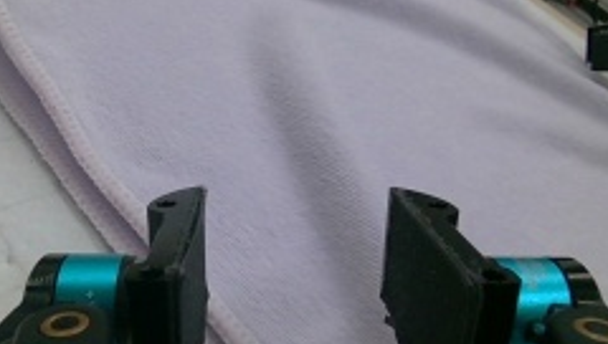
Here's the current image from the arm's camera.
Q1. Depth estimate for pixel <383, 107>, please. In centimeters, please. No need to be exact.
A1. Approx. 24 cm.

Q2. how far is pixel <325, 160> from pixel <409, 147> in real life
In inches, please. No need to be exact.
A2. Approx. 2 in.

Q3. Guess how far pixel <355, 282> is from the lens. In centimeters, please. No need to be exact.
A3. Approx. 16 cm.

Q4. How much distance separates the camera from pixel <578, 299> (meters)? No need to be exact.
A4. Approx. 0.08 m.

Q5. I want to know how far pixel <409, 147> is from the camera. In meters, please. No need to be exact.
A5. Approx. 0.22 m.

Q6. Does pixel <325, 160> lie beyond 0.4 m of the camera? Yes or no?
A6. No.

